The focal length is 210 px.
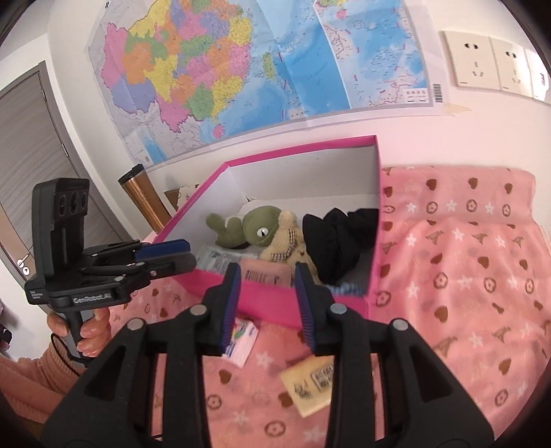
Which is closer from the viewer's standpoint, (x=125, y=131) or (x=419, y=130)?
(x=419, y=130)

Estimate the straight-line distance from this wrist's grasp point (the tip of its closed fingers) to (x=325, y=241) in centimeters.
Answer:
9.9

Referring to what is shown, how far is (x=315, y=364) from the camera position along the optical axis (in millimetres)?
153

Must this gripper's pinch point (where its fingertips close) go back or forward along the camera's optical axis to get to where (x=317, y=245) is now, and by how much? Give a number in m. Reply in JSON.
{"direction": "forward", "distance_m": 0.082}

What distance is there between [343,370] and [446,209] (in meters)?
0.33

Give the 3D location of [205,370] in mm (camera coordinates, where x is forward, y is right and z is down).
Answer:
(201, -76, 189)

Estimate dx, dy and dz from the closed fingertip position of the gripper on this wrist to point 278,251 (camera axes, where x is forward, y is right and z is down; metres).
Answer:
(0.134, 0.012, 0.008)

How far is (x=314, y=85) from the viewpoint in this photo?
10.68 inches

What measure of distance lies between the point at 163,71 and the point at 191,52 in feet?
0.37

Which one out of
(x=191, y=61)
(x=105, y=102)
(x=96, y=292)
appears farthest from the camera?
(x=105, y=102)

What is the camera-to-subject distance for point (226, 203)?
1.366 feet

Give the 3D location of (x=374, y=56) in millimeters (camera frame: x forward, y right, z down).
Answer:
(199, 146, -219)

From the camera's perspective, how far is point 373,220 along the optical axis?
198 mm

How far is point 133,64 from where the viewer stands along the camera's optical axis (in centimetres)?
37.8

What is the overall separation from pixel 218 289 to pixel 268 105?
12.99 inches

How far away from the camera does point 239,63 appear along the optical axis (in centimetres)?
29.4

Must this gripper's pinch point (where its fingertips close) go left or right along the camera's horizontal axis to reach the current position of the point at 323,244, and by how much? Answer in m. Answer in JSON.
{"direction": "right", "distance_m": 0.055}

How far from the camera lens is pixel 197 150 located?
49.1cm

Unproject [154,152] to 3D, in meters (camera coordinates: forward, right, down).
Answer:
(0.591, -0.361, -0.204)

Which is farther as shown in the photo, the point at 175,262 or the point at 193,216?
the point at 193,216

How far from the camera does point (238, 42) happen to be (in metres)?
0.27

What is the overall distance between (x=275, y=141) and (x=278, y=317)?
0.30 m

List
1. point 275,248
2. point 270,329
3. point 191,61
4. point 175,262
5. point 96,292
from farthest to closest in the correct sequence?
point 191,61 > point 275,248 > point 270,329 > point 175,262 > point 96,292

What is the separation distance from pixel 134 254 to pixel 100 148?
1.07 m

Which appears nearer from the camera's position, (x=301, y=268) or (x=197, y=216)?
(x=301, y=268)

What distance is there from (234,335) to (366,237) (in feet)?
0.58

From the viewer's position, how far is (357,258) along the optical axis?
0.619 ft
